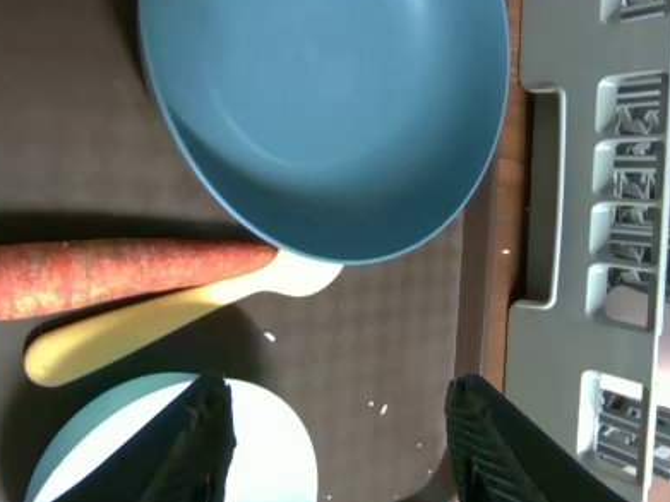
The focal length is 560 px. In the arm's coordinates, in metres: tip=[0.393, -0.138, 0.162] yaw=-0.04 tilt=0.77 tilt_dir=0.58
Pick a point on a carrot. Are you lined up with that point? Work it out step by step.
Carrot: pixel (17, 281)
Where the gripper would land if lowered vertically: (99, 281)
Gap right in the picture ≈ -0.027 m
Gap up in the picture ≈ 0.003 m
Picture right, in the arm's axes = (cos(yaw), sin(yaw)) = (cos(-0.04), sin(-0.04)) = (0.999, -0.040)
Picture up, in the arm's axes = (-sin(yaw), cos(yaw)) = (0.040, 0.999)
Move = gap right × picture right + gap up × picture up = -0.027 × (0.999, -0.040) + 0.003 × (0.040, 0.999) = (-0.027, 0.004) m
New position = tip + move = (0.393, -0.138) + (-0.027, 0.004) = (0.366, -0.134) m
Distance to move = √((-0.027)² + 0.004²) = 0.027 m
Lined up (within 0.02 m)? 0.027 ≥ 0.02, so no
